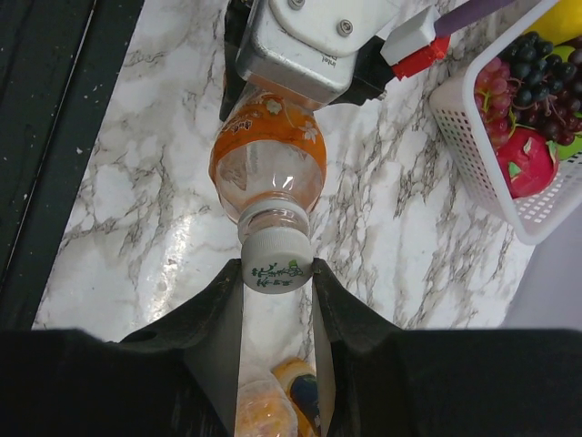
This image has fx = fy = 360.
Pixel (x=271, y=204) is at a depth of 15 cm.
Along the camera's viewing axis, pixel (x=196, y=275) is 41 cm out.
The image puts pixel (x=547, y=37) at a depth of 46 cm.
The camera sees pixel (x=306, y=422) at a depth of 39 cm.
